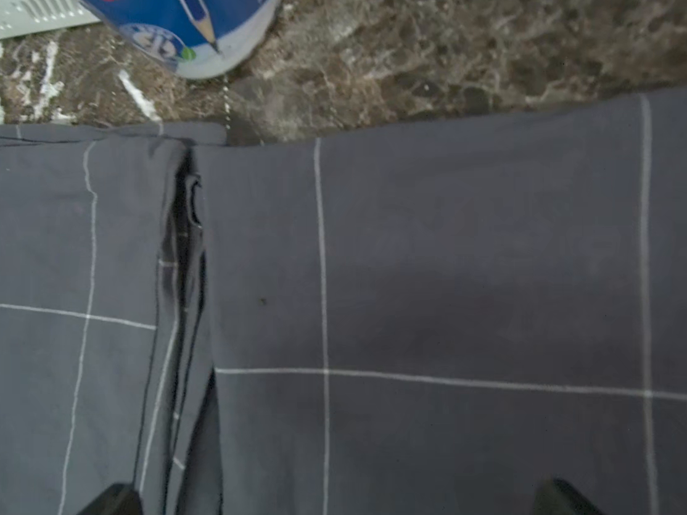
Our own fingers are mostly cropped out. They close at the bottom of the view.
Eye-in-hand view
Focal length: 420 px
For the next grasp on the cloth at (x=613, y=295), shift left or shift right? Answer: right
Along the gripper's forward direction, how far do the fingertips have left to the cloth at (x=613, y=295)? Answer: approximately 4.3 cm
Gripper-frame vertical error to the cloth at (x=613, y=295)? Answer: 2.9 cm up
